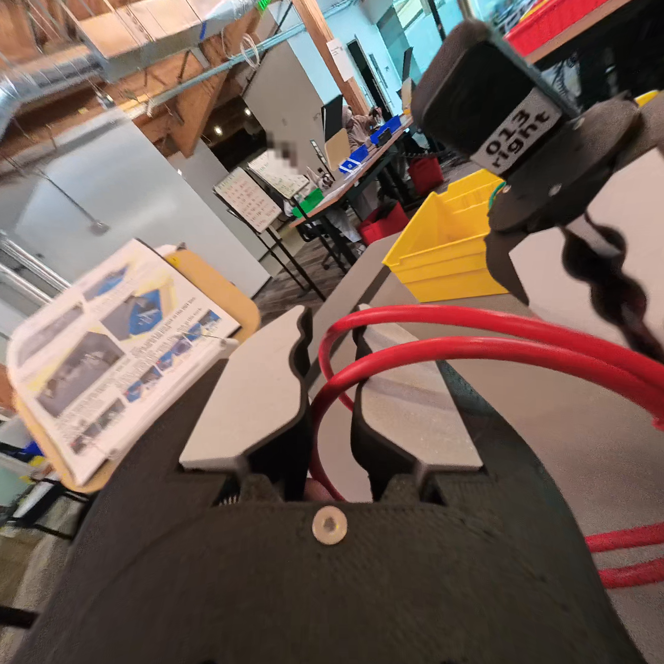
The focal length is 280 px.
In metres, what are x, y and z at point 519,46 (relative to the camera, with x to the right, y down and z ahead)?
(0.781, -1.186, 1.157)

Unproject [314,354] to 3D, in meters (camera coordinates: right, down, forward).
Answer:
(-0.038, 0.048, 0.595)

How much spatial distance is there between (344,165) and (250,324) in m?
2.642

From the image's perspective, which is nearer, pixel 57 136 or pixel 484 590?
pixel 484 590

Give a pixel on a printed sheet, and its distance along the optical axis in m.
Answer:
(108, 356), 0.422 m

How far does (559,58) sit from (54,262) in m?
4.836

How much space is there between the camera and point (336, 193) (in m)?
2.282

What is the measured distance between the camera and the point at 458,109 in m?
0.146

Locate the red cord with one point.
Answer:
(467, 350)

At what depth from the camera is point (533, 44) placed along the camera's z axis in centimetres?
113.5

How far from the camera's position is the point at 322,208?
2322 millimetres

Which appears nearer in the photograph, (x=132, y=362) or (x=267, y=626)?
(x=267, y=626)

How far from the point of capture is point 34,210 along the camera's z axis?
328.1cm

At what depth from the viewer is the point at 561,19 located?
1.059m

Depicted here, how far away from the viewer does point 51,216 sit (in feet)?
11.042

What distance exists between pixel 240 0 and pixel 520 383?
15.786 ft

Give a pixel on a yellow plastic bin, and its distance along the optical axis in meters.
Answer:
[445,248], 0.360 meters

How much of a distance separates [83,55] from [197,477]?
3.876 m

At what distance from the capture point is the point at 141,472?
0.061 m

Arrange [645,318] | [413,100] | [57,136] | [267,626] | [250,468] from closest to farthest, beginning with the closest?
[267,626]
[250,468]
[645,318]
[413,100]
[57,136]
